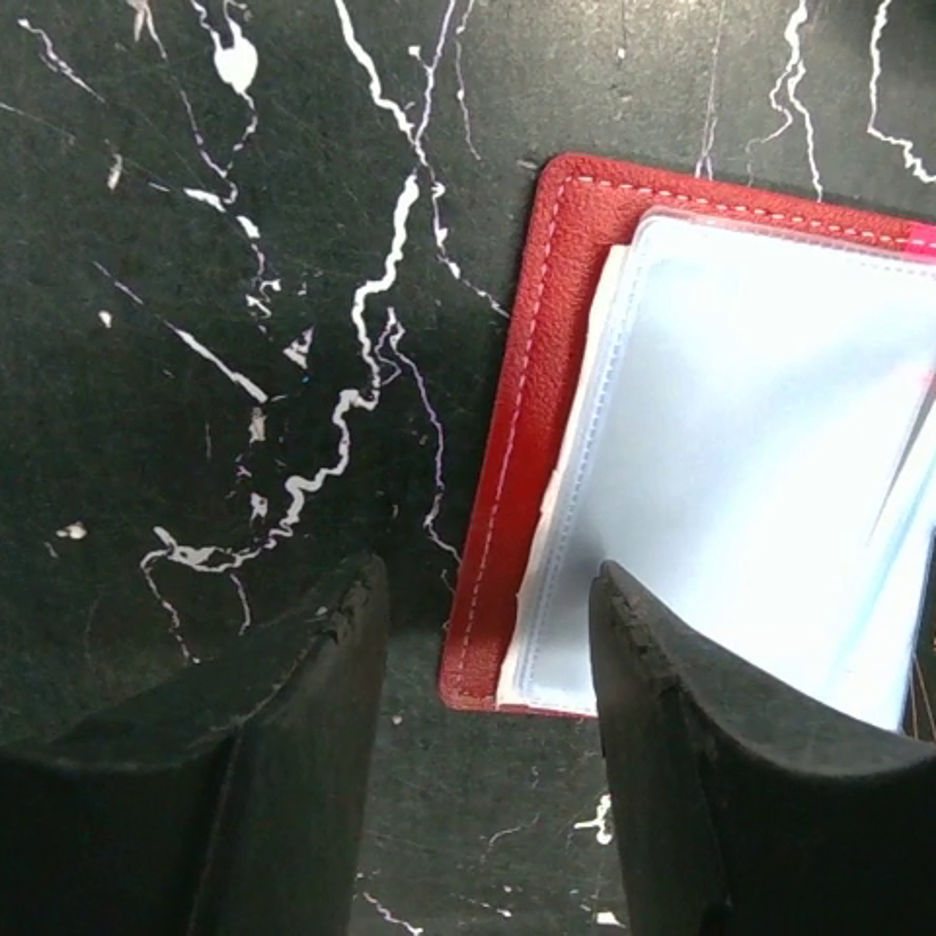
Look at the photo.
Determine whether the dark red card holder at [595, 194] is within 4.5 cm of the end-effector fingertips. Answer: no
